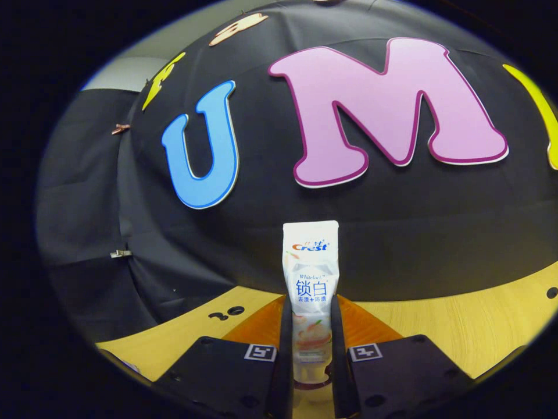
How far does the surface at <190, 106> sit from the surface at <314, 211>? Give it in meters. 0.469
Does the surface at <429, 233> or the surface at <325, 228> sit farther from the camera? surface at <429, 233>
Which is the more distant of the surface at <274, 205> and the surface at <335, 354>? surface at <274, 205>
Compute the depth of the surface at <190, 106> in camera coordinates. Give it in meters. 0.411
What distance separates the surface at <325, 228> from the surface at <274, 205>? Give it in meters. 0.247
